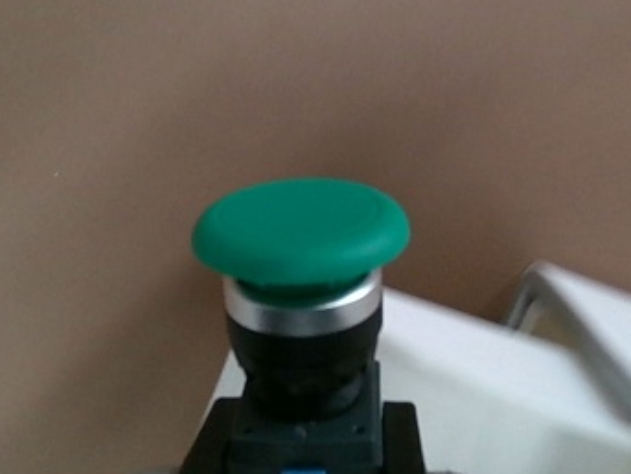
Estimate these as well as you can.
Can you tell how far the spot at (127, 337) is from the camera? Report lengths in centimeters. A rough figure will do. -> Around 37 cm.
How much extra depth does the spot at (160, 109) have over the spot at (611, 366)? Report lengths in centimeters. A rough figure will do. -> Looks like 7 cm.
Which one is closer up, the spot at (137, 311) or the spot at (473, 0)? -> Closer: the spot at (473, 0)
From where this photo was taken, how far away is the spot at (195, 149)? Report lengths in centimeters. A rough figure will do. -> The camera is 33 cm from the spot at (195, 149).
The spot at (350, 158) is how far from the camera? Report lengths in centimeters. A rough figure will do. -> 34 cm.
